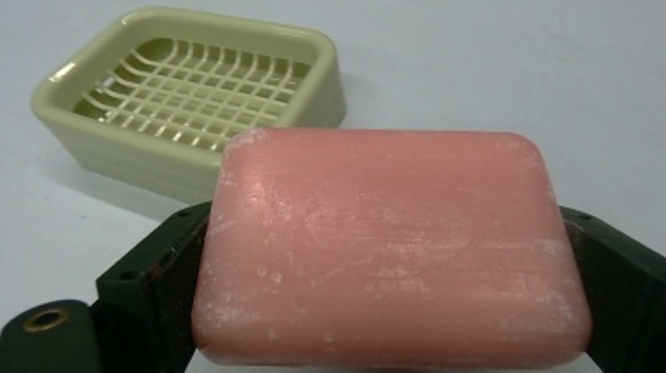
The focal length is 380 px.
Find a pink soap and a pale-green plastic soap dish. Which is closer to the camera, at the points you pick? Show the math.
Pink soap: at (389, 260), depth: about 6.9 cm
Pale-green plastic soap dish: at (183, 77), depth: about 19.1 cm
Comparison: 6.9 < 19.1
Closer: pink soap
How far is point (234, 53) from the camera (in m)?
0.19
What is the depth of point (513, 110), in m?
0.18
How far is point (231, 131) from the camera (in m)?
0.16
